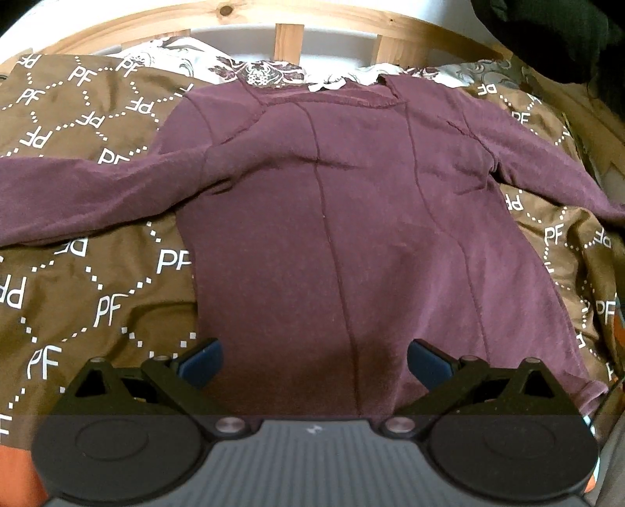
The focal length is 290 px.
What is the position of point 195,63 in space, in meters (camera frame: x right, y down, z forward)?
(-0.182, -0.314, 0.326)

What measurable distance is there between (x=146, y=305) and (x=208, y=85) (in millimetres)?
308

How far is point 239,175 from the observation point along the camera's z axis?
0.802ft

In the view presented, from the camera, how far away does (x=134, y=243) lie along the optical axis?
20.8cm

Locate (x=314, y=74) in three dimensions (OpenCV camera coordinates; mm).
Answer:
(-2, -333, 411)

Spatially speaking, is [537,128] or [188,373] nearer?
[188,373]

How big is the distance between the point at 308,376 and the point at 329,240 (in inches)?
4.63

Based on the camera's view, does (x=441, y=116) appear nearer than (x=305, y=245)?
No

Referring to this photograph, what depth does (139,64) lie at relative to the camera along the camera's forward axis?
0.848 ft

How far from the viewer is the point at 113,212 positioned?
18.6cm

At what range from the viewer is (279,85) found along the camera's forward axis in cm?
34.9

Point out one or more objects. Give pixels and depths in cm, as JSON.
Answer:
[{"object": "floral pillow", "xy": [258, 72], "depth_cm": 37.2}, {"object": "wooden headboard", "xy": [288, 39], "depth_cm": 37.3}]

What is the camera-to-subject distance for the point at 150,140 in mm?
264

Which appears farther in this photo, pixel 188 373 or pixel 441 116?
pixel 441 116

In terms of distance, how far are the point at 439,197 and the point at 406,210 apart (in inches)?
2.08

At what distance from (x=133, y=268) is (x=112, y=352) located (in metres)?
0.070

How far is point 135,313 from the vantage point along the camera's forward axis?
0.176 metres

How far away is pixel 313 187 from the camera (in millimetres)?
272
